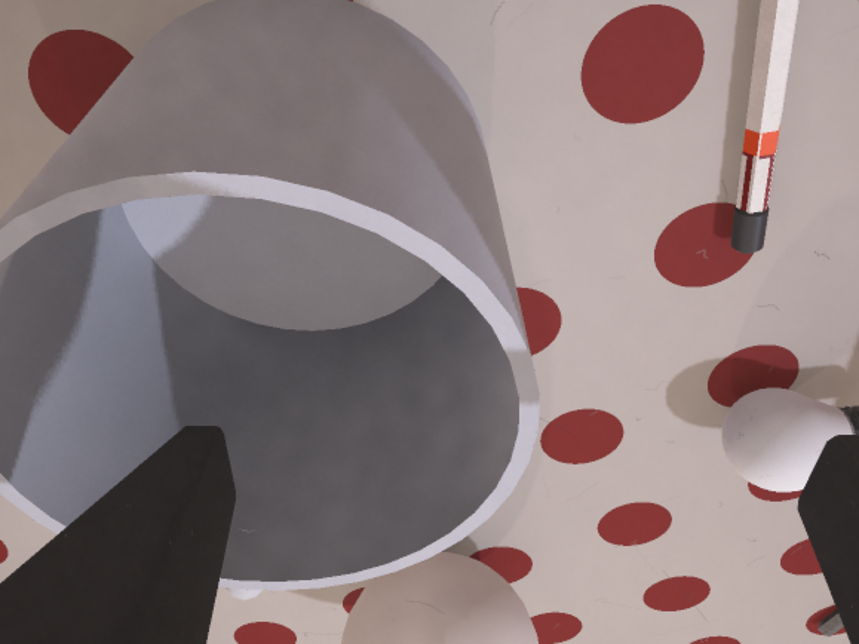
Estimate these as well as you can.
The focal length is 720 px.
The distance from the camera to the pencil is 148 millimeters.
The fingertips lie closer to one of the mug and the bulb: the mug.
Measured sideways from the fingers, the position of the pencil is 56 millimeters to the right.
Compared with the fingertips, the surface at x=279, y=429 sits off to the side by 47 millimeters to the left.
The surface at x=252, y=511 lies ahead of the gripper tips, along the gripper axis, by 17 millimeters.
The left/right gap between the gripper fingers and the surface at x=252, y=511 measures 49 millimeters to the left.
